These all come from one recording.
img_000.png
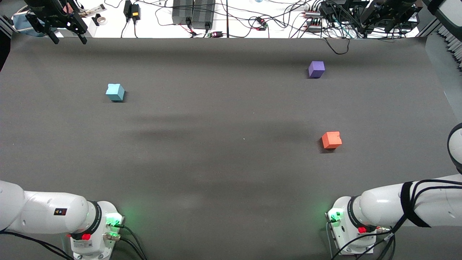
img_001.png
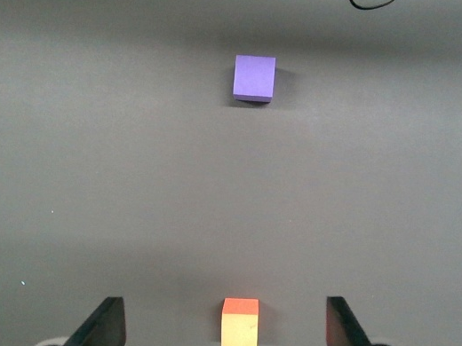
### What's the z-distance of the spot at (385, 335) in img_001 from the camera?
60.0 cm.

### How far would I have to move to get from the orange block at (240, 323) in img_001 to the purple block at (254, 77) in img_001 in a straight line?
39.7 cm.

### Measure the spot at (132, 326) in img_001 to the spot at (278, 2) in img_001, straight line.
63.3 cm.

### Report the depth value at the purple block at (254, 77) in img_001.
53.3 cm.

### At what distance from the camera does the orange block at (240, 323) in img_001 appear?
55.8 cm.

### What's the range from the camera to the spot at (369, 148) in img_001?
58.1 cm.

